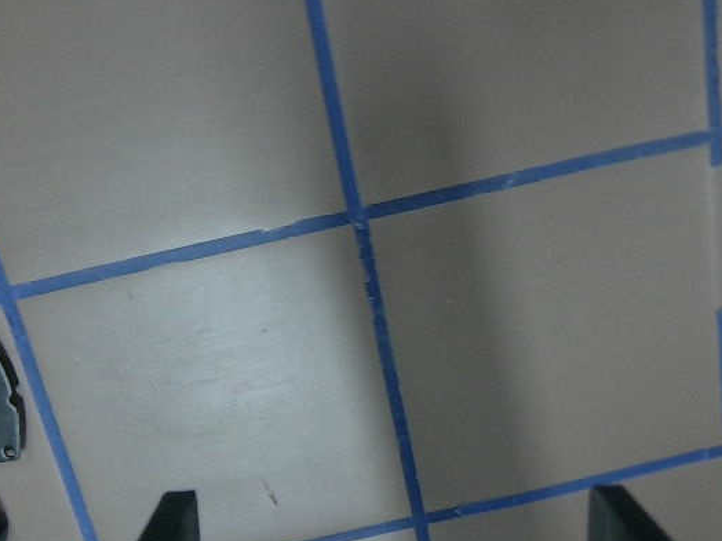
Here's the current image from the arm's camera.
distance from camera to the point at [594, 247] ... 17.5 inches
the point at [354, 123] ↔ the point at [561, 537] distance ... 13.9 inches
the point at [561, 537] compared to the point at [375, 178], nearer ... the point at [375, 178]
the point at [522, 69] observed depth ... 16.3 inches
sensor-to-point at [354, 123] distance ... 16.2 inches
